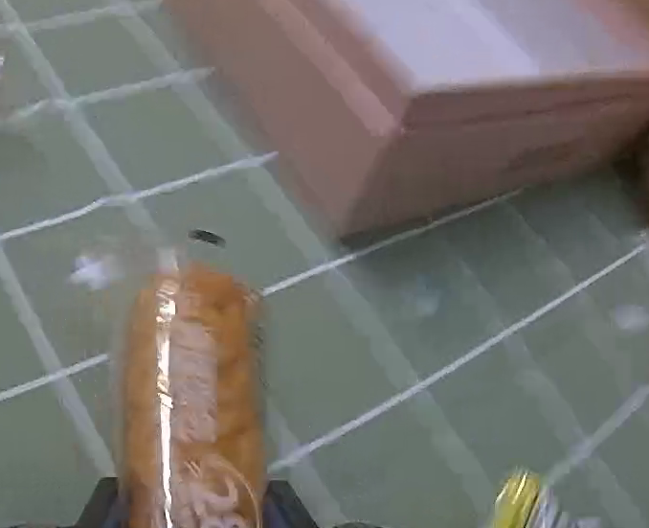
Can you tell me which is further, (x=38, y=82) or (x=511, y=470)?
(x=38, y=82)

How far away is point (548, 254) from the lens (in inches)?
11.15

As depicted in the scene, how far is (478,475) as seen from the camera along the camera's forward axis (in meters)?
0.209

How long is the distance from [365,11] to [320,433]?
0.758 feet

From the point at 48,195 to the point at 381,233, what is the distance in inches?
4.50

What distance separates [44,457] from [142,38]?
0.180 metres

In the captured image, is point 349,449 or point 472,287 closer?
point 349,449

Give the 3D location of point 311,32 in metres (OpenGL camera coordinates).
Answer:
(-0.002, 0.075, -0.225)

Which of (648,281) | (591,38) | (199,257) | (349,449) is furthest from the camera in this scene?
(591,38)

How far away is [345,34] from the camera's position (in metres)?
0.212

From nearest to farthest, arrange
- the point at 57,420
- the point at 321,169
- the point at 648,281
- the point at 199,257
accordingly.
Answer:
the point at 57,420
the point at 199,257
the point at 321,169
the point at 648,281

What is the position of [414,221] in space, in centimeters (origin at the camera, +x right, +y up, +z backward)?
(3.3, 1.6, -26.3)

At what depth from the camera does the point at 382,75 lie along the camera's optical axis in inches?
8.14

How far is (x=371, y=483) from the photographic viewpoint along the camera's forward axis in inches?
7.67

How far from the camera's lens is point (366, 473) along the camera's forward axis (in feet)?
0.642

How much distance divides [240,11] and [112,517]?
0.639 feet

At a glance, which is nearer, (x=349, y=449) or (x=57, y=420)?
(x=57, y=420)

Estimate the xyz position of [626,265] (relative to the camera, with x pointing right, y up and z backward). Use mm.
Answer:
(136, 1, -301)

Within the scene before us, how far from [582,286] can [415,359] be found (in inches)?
3.80

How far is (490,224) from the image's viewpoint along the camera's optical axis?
280mm

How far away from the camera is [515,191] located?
30.0cm

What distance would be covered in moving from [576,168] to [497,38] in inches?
4.02

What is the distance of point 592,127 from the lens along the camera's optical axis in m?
0.289
